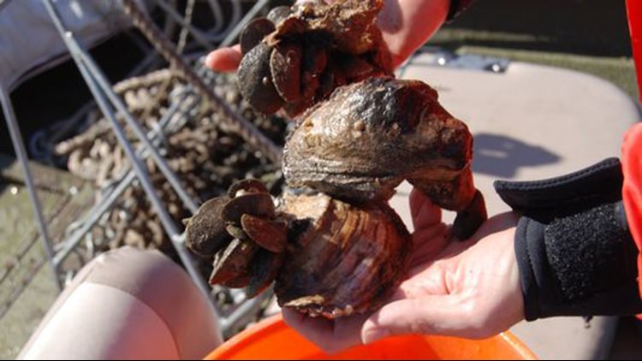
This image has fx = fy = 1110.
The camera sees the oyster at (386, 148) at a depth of 64.4 cm.
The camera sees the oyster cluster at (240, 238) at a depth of 64.5 cm.
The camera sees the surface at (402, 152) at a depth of 64.2 cm.
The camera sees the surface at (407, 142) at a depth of 63.9 cm.
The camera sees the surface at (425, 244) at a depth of 74.9 cm.
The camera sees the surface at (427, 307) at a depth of 66.4 cm.
